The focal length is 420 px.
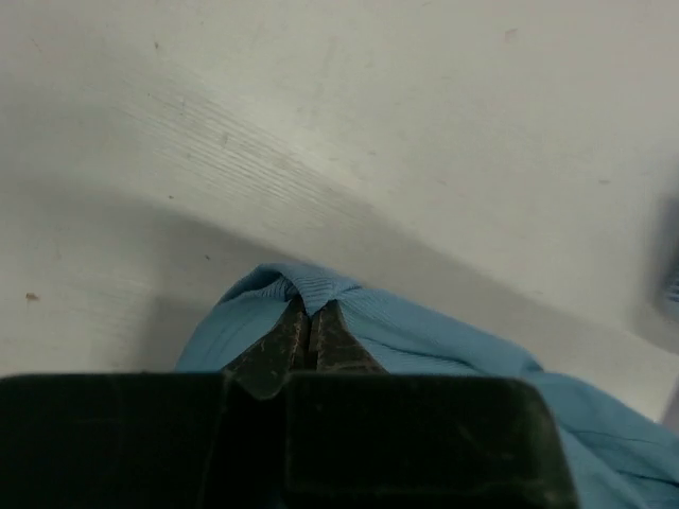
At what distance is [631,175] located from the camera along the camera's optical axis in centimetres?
46.3

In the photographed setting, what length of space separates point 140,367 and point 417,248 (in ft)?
0.769

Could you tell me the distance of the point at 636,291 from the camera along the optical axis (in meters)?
0.523

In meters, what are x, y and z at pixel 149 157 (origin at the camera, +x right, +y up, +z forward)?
(-0.113, 0.062, 0.256)

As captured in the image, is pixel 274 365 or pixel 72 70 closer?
pixel 274 365

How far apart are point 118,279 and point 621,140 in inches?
19.68

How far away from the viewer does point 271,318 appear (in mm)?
170

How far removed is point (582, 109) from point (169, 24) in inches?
14.94

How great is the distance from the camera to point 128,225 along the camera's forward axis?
260 mm

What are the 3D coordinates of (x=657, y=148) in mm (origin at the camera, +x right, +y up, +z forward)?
(373, 125, 471)

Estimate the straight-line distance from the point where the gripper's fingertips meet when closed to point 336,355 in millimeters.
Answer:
60

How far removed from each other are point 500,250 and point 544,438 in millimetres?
400

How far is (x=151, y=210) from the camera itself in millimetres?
264

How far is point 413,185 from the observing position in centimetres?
34.3

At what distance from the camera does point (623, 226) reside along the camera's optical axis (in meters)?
0.480

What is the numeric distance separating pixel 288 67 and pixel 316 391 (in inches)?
11.09

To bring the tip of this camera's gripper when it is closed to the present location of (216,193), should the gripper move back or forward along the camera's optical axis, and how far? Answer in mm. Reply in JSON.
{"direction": "forward", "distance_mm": 129}

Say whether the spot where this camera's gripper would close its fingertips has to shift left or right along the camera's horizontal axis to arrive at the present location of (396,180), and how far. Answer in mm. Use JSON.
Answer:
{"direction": "right", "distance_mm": 57}

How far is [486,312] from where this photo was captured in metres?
0.416

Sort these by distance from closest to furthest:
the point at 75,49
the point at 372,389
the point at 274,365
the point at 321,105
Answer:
the point at 372,389, the point at 274,365, the point at 75,49, the point at 321,105

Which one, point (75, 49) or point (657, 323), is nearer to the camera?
point (75, 49)

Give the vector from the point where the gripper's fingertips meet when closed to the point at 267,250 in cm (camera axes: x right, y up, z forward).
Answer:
(-4.1, 2.2, 15.4)

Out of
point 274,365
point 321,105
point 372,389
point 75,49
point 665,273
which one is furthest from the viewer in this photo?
point 665,273

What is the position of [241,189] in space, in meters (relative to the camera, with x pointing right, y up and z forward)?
(-0.062, 0.047, 0.284)

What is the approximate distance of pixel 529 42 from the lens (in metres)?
0.359

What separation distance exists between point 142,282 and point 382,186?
0.189 metres
